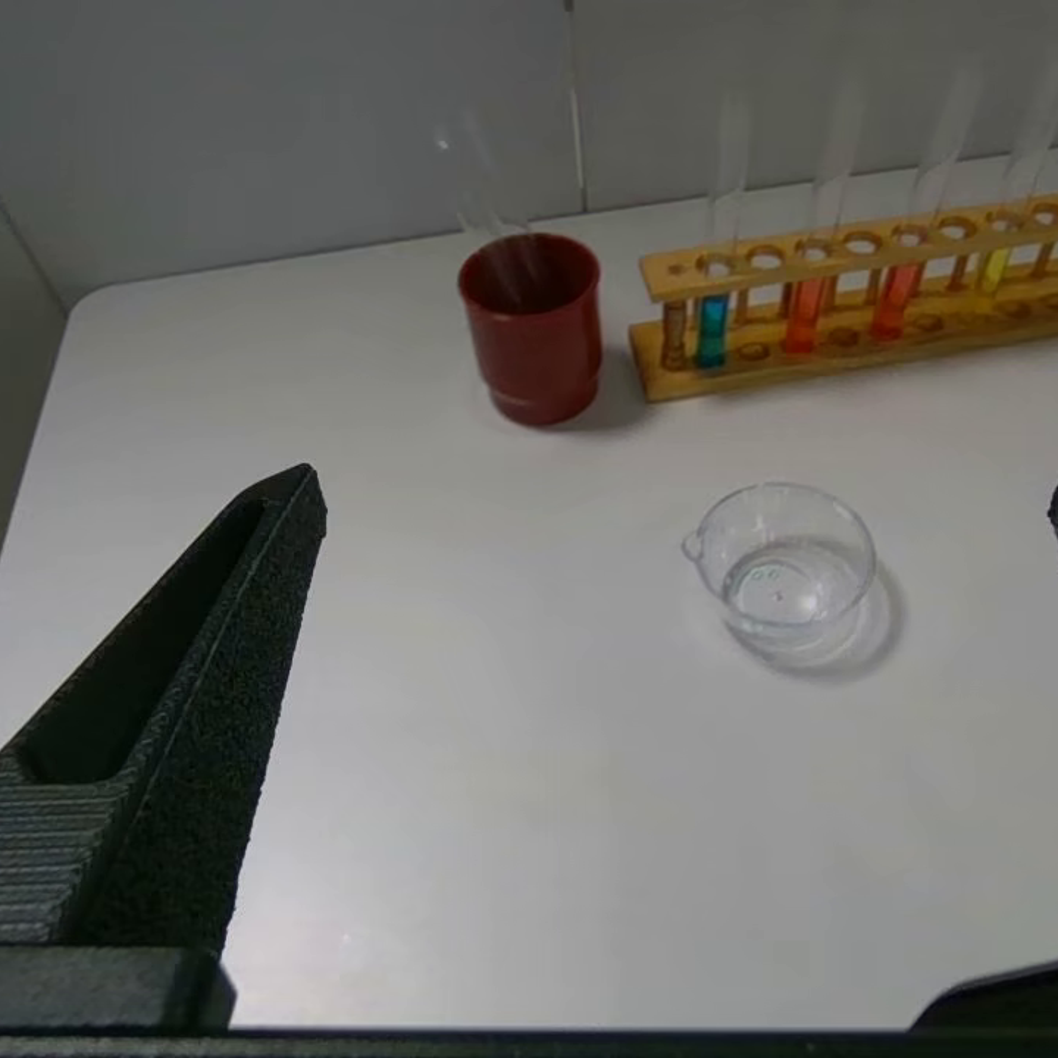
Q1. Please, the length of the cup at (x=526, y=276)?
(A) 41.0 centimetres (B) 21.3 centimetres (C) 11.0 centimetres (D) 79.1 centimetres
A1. C

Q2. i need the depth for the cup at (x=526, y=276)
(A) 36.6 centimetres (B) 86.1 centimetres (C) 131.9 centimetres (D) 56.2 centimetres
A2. D

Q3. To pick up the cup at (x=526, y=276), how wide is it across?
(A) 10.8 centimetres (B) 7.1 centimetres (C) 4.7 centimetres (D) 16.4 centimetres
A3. B

